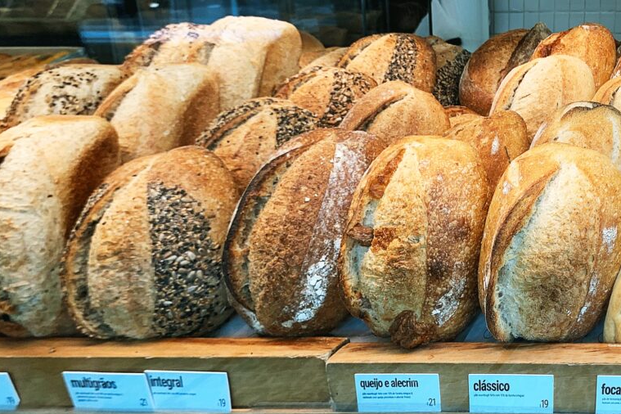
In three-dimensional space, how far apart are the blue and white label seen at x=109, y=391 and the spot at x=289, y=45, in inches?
21.5 inches.
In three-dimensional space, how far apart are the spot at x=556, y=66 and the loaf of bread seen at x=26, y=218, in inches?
25.1 inches.
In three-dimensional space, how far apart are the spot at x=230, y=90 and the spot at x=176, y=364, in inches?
16.9 inches.
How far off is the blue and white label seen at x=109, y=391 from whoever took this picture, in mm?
923 millimetres.
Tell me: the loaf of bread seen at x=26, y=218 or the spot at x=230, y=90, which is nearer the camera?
The loaf of bread seen at x=26, y=218.
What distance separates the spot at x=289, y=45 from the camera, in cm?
123.5 centimetres.
